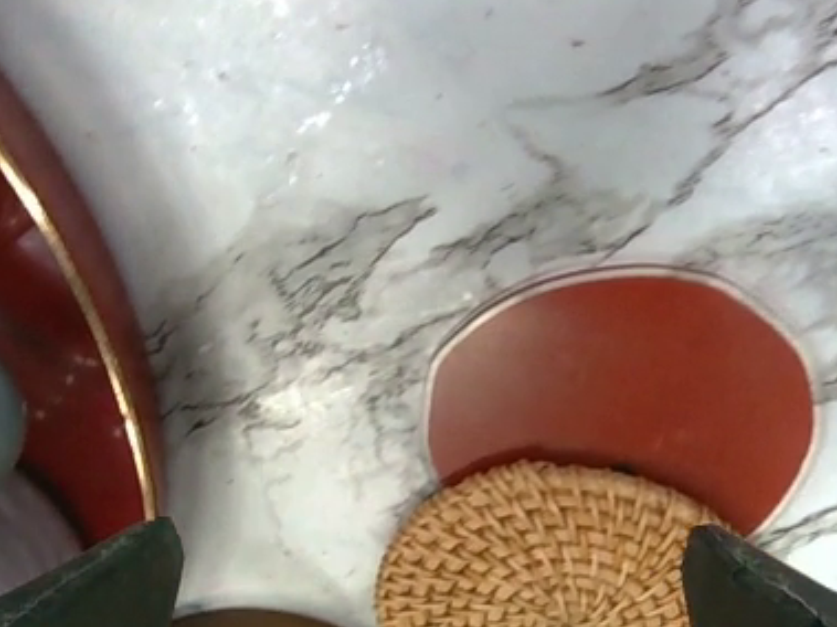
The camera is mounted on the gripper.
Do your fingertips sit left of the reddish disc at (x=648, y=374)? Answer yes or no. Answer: yes
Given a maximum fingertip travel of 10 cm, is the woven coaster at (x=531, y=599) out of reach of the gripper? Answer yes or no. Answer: no
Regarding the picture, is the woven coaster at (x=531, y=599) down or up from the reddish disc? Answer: down
